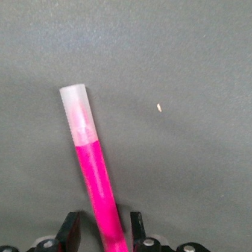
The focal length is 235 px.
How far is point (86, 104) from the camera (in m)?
0.144
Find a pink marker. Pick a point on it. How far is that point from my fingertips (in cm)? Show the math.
Where the fingertips would meet: at (105, 235), depth ~ 16.4 cm
Pink marker: at (93, 172), depth ~ 14.5 cm
Ahead = object depth - fingertip depth = 14.5 - 16.4 = -1.9 cm
Right of the fingertips ~ -0.6 cm
Down from the fingertips ~ -4.7 cm
Distance = sqrt(ahead**2 + right**2 + down**2) = sqrt((-1.9)**2 + (-0.6)**2 + (-4.7)**2) = 5.1 cm
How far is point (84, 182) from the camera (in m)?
0.165
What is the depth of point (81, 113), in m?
0.140
